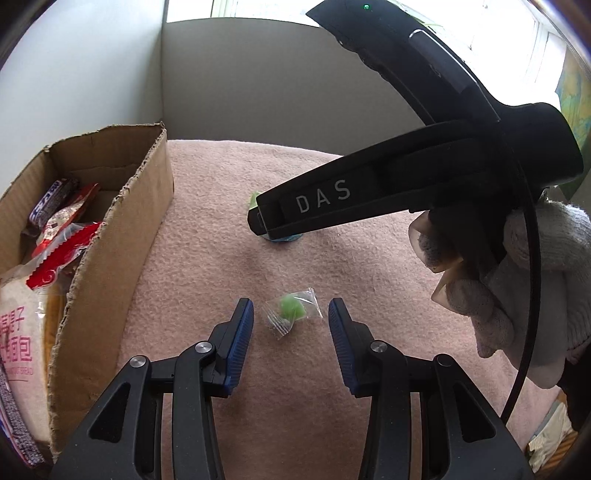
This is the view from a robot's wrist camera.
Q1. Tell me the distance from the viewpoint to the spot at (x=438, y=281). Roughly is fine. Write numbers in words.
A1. Seventeen centimetres

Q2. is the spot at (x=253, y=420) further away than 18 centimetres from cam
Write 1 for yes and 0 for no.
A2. 0

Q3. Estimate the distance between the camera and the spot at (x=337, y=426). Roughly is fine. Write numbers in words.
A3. Nine centimetres

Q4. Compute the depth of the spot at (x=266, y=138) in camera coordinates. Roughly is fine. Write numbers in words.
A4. Sixty-four centimetres

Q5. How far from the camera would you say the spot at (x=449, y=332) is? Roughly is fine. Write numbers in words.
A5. Fourteen centimetres

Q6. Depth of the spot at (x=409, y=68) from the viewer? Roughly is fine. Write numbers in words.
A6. Five centimetres

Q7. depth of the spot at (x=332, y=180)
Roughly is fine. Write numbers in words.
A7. Seven centimetres

